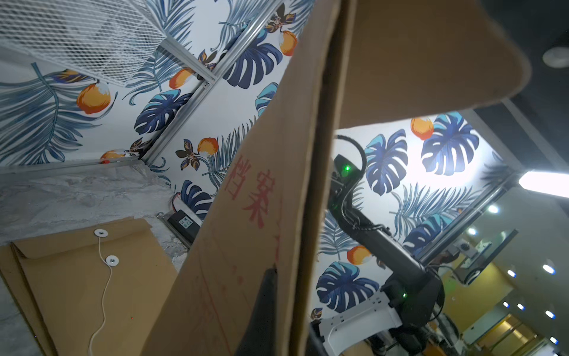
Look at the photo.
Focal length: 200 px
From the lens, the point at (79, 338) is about 30 cm away.
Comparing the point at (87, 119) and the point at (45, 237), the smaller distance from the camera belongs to the point at (45, 237).
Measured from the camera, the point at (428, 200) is 76 cm away.
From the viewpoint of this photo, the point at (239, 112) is 79 cm away.
